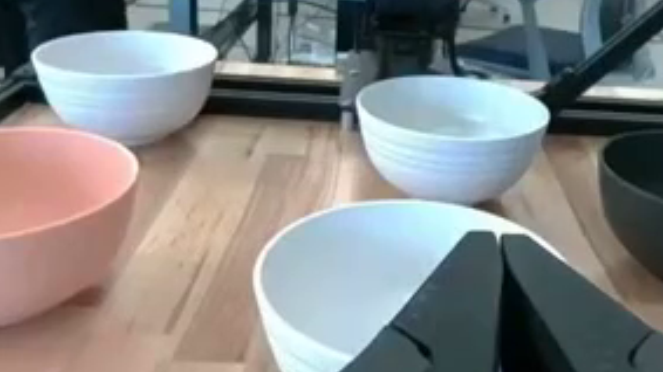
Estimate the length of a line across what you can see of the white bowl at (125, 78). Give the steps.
True span: about 13.0 cm
Opposite edges: (43, 87), (209, 87)
Apparent span = 209 - 43 = 166 px
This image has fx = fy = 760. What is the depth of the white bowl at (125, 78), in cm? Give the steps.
Distance from the camera = focal length * true span / apparent span = 760 * 13.0 / 166 = 59.5 cm
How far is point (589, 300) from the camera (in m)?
0.082
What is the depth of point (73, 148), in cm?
47.9
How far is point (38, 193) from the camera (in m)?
0.483
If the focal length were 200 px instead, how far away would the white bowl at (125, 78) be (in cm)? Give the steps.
Distance from the camera = focal length * true span / apparent span = 200 * 13.0 / 166 = 15.7 cm
